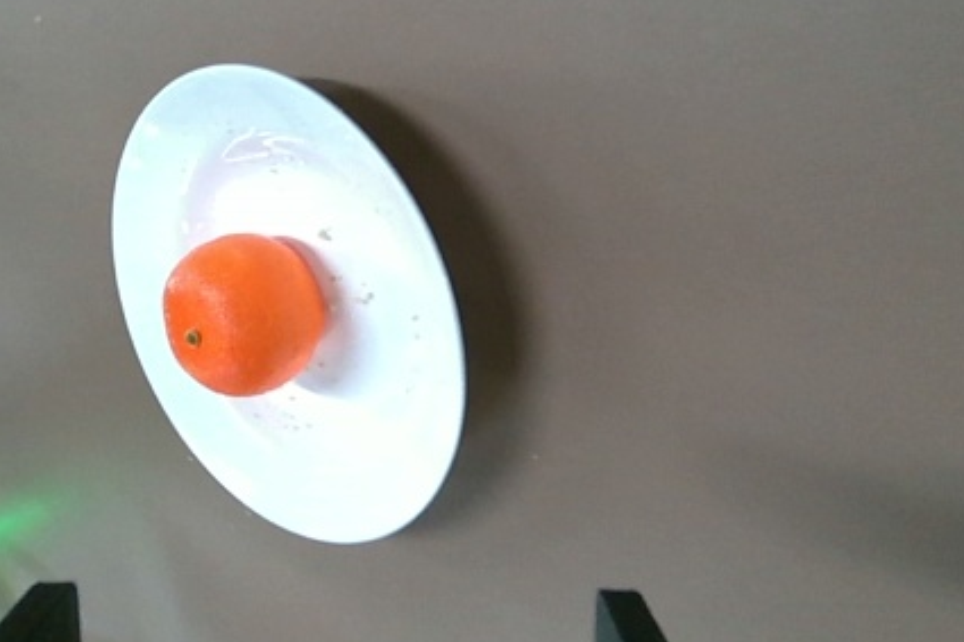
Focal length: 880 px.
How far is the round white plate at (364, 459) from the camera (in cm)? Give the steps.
True size ≈ 21.7 cm
Edges: (199, 71), (379, 539)
Size in pixels = √((379 - 199)² + (539 - 71)²) = 501 px
Distance = focal length × true size / size in pixels = 880 × 21.7 / 501 = 38.1 cm
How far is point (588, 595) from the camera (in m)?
0.37
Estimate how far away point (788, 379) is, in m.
0.29
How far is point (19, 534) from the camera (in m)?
0.75
